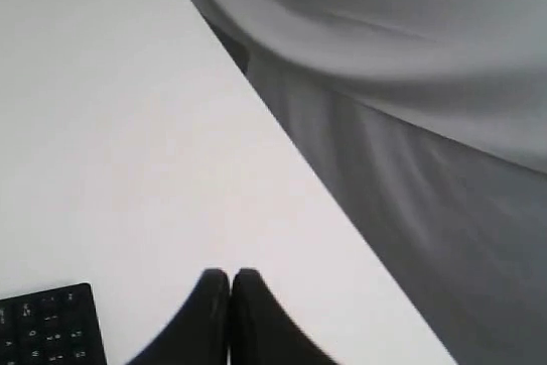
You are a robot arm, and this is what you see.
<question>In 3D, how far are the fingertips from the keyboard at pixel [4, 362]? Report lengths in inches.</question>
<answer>Looks like 14.1 in.</answer>
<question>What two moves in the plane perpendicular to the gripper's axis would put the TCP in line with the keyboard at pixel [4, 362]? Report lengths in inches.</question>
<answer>Shift 7.0 in to the left and 7.9 in down.</answer>
